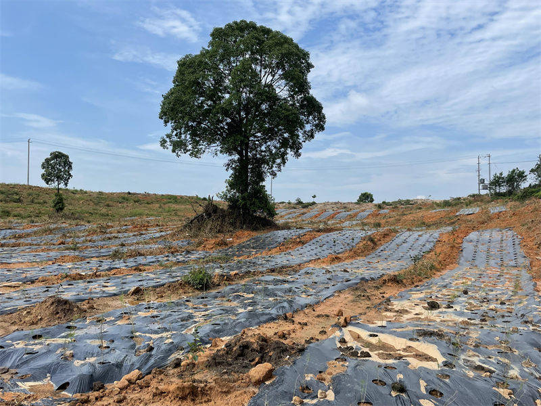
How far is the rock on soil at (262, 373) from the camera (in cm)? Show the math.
Edge pixels: (249, 379), (273, 367)
Physical size ~ 22.9 cm
Apparent size = sqrt((273 - 249)**2 + (379 - 367)**2) = 27 px
Focal length ~ 310 px
Distance from the camera = focal length * physical size / apparent size = 310 * 22.9 / 27 = 262.9 cm
